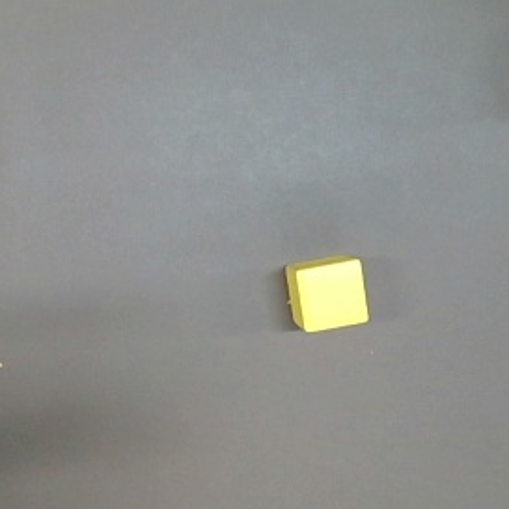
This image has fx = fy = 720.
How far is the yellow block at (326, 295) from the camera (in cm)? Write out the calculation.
Real size ≈ 5.3 cm
Endpoints: (321, 260), (332, 328)
Size in the image = √((332 - 321)² + (328 - 260)²) = 69 px
Distance from the camera = focal length × real size / size in the image = 720 × 5.3 / 69 = 55.3 cm
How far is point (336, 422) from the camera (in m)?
0.615
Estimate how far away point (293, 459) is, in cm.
62.1
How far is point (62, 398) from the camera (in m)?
0.613
